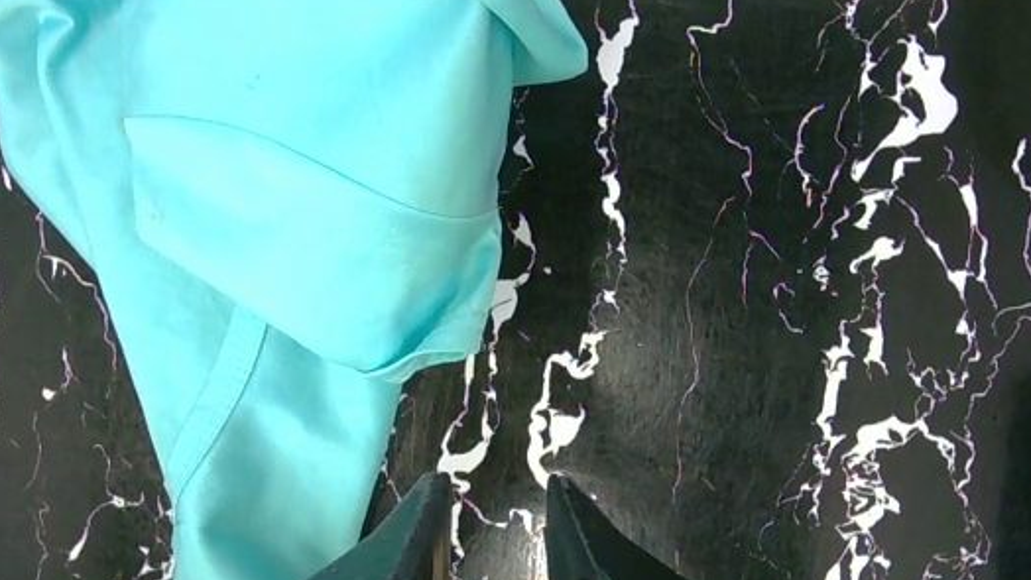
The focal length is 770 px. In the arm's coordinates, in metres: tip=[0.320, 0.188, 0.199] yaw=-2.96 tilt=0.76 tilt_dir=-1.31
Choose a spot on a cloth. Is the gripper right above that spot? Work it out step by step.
Cloth: at (252, 105)
Going straight down, the gripper lands at: (533, 389)
Offset right in the image ≈ -0.091 m
Offset up in the image ≈ 0.105 m
Image right, in the arm's axes = (cos(yaw), sin(yaw)) = (cos(-2.96), sin(-2.96)) = (-0.984, -0.181)
Image up, in the arm's axes = (-sin(yaw), cos(yaw)) = (0.181, -0.984)
Move = offset right × image right + offset up × image up = -0.091 × (-0.984, -0.181) + 0.105 × (0.181, -0.984) = (0.109, -0.087) m
New position = tip + move = (0.320, 0.188) + (0.109, -0.087) = (0.429, 0.101) m
Length of the move = √(0.109² + (-0.087)²) = 0.139 m
Lined up (within 0.02 m)? 0.139 ≥ 0.02, so no
